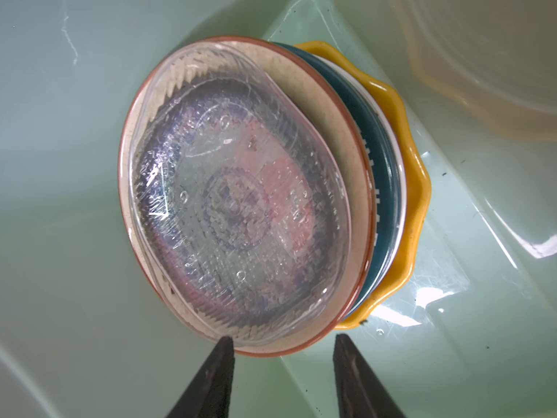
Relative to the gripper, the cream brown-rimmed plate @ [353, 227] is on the right.
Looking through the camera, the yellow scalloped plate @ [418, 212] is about 6 inches away.
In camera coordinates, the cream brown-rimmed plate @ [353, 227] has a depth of 5 inches.
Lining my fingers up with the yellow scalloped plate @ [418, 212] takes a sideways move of 3 inches right.
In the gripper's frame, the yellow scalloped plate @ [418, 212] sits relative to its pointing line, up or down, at 1 inch up.
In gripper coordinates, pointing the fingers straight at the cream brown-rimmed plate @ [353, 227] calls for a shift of 1 inch right and 1 inch up.
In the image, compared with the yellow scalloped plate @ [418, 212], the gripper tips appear lower.
